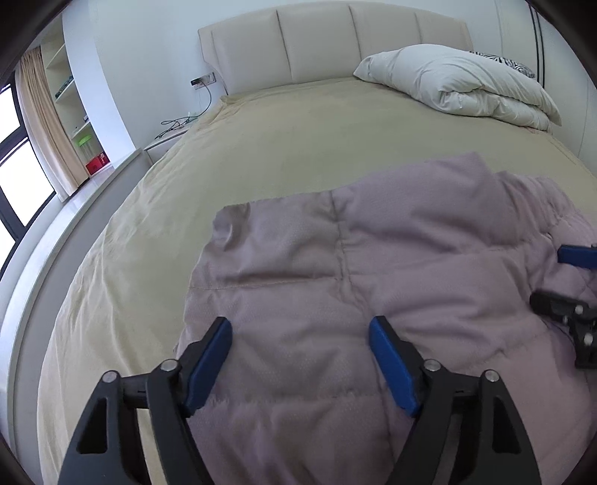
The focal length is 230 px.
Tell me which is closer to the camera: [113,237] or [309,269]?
[309,269]

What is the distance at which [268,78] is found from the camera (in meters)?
1.033

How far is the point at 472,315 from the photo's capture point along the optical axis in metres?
0.107

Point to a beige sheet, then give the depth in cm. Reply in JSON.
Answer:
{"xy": [298, 141], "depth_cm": 41.3}

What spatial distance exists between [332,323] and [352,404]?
4.5 cm

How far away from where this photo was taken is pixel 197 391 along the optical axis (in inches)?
2.55

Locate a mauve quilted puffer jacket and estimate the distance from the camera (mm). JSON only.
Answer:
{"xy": [373, 282], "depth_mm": 137}

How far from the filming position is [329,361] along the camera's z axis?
10.7 centimetres

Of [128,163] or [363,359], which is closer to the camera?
[363,359]

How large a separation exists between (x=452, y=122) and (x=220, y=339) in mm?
689

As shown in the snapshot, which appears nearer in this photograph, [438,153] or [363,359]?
[363,359]

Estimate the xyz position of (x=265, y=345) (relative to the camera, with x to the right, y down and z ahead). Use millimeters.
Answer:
(-18, 46, 115)

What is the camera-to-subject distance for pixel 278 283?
0.145 meters

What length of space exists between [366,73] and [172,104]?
4.348 feet

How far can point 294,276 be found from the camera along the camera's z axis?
0.147 metres

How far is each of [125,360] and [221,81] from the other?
1607 millimetres

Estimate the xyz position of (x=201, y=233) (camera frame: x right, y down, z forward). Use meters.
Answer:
(-0.124, -0.032, 0.271)

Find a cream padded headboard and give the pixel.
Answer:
[328,45]

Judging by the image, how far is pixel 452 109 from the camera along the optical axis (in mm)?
457

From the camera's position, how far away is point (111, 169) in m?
1.042
